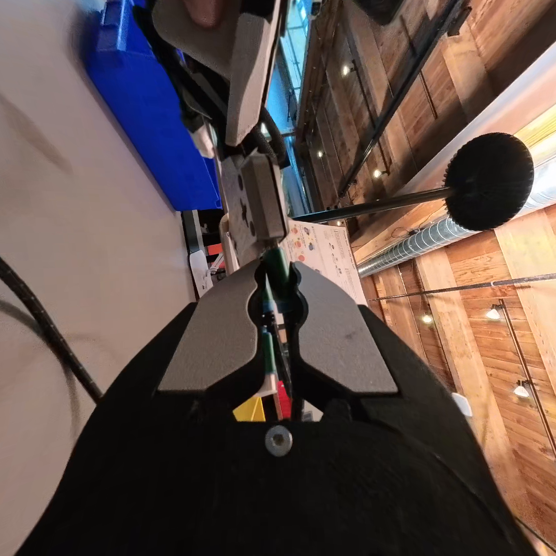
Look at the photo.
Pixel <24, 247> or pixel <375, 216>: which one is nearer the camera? pixel <24, 247>
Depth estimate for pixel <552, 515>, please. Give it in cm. 262.7
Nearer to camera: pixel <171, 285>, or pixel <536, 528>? pixel <171, 285>
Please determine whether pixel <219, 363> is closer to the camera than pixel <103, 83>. Yes.
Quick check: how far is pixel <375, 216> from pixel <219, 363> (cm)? 438.1
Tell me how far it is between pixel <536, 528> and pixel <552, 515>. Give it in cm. 44.5
